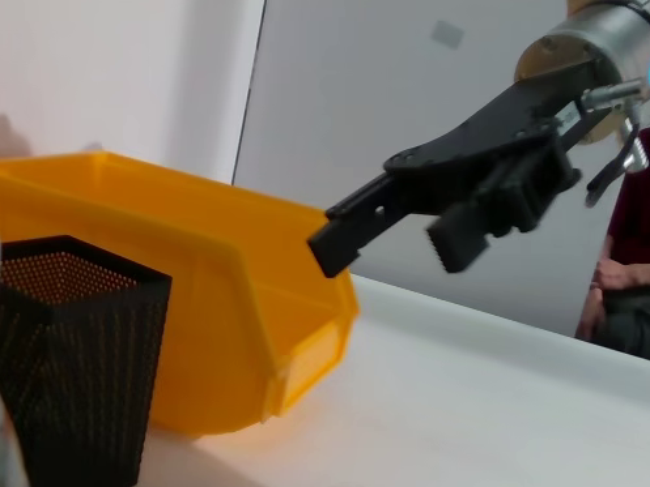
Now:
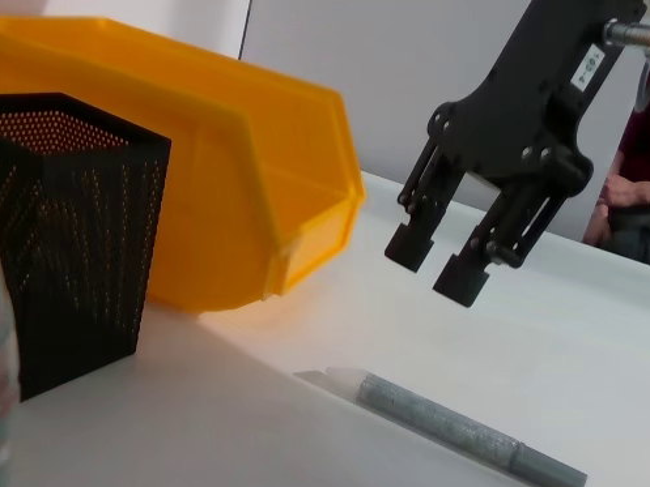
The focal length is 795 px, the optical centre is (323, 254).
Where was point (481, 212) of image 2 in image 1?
[474, 311]
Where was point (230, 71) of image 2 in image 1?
[226, 197]
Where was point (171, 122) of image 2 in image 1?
[171, 254]
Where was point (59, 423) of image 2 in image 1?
out of view
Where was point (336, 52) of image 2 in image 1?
[326, 163]
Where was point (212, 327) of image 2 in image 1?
[212, 450]
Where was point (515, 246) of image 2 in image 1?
moved
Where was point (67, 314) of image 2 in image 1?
[72, 451]
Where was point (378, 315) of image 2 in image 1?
[376, 427]
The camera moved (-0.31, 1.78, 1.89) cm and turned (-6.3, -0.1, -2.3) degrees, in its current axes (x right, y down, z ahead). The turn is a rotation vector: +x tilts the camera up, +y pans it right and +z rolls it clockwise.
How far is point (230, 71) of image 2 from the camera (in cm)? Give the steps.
Match in image 1: (226, 197)
Lens distortion: small
With the camera's turn undone = (226, 197) rotated by (6.3, 0.1, 2.3) degrees = (230, 104)
Shift in y = 104 - 71 = 33 px
Pixels from centre = 104 - 254 = -150 px
Depth = (focal length * move down - pixels from centre * move ahead) / shift = (795 * 1.78 - (-150) * 1.89) / 33 = (1415.1 - (-283.5)) / 33 = 1698.6 / 33 = 51.5 cm
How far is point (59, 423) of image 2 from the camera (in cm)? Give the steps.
Match in image 1: out of view, so can't triangulate
Depth: about 32.5 cm
